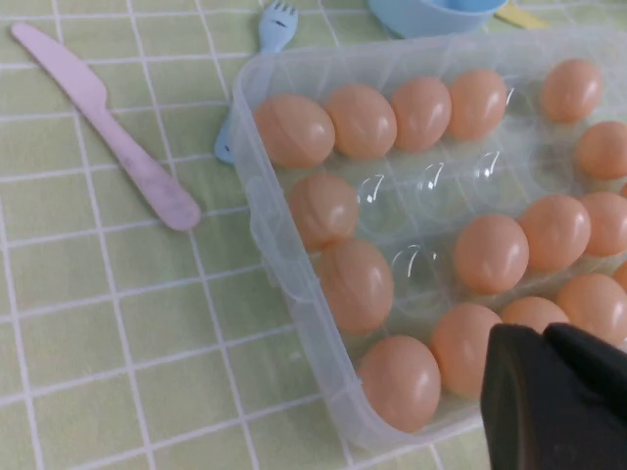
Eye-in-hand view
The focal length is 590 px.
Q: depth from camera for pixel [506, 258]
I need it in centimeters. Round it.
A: Roughly 34 centimeters from the viewpoint.
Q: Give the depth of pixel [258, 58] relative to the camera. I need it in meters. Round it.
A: Pixel [258, 58] sits about 0.33 meters away.
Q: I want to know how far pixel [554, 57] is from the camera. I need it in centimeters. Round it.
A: Around 45 centimeters.
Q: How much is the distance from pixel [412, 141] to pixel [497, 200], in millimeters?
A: Somewhere around 70 millimeters.
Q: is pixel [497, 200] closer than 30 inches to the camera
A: yes
